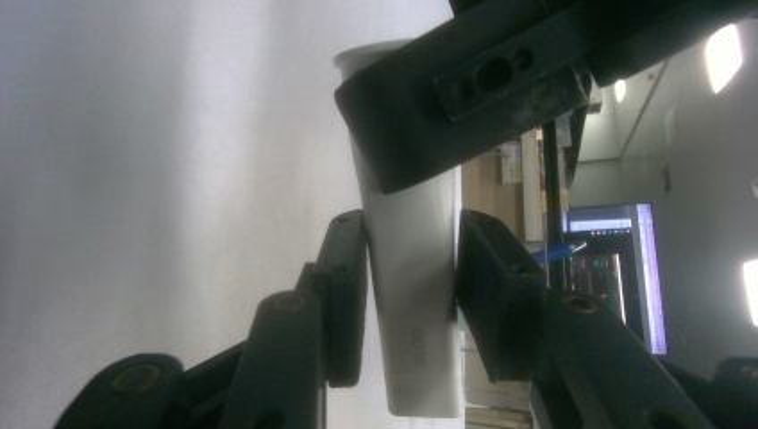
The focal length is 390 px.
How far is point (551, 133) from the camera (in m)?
1.155
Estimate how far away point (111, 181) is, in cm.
10.0
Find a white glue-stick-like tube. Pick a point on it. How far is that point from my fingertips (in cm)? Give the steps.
Where the fingertips would meet: at (408, 237), depth ~ 11.2 cm
White glue-stick-like tube: at (408, 217), depth ~ 8.1 cm
Forward = object depth - fingertip depth = 8.1 - 11.2 = -3.1 cm
Right of the fingertips ~ -0.3 cm
Down from the fingertips ~ -0.6 cm
Distance = sqrt(forward**2 + right**2 + down**2) = sqrt((-3.1)**2 + (-0.3)**2 + (-0.6)**2) = 3.2 cm
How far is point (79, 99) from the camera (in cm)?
9.4
